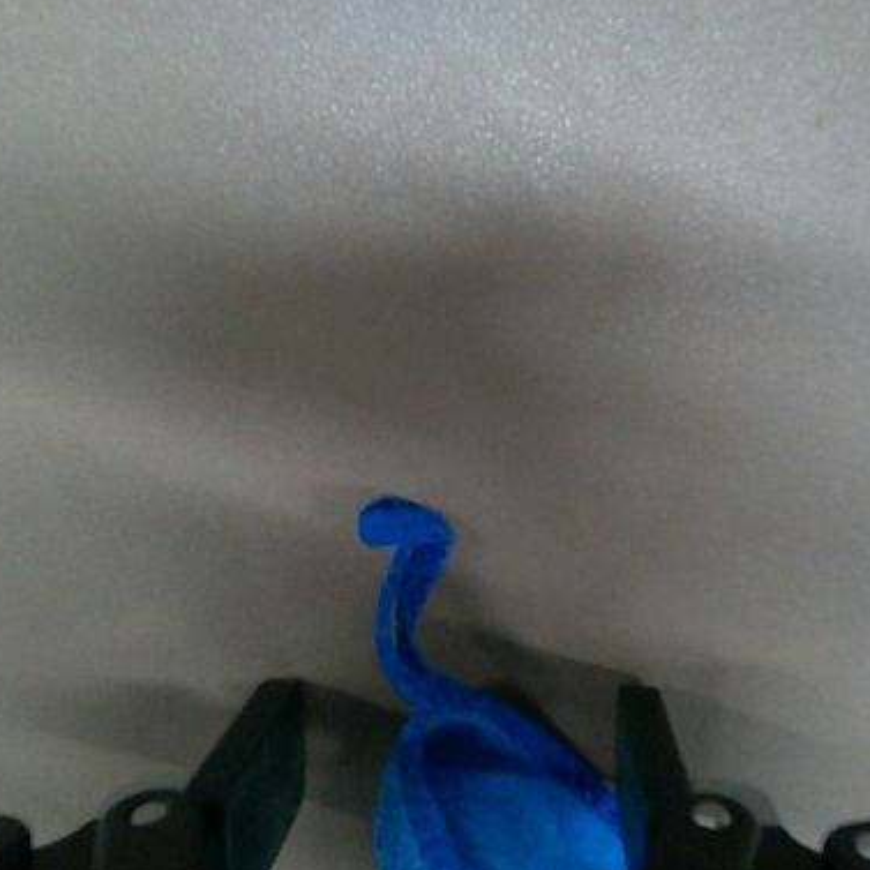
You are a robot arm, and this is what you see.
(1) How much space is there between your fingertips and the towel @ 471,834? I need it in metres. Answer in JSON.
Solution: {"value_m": 0.026}
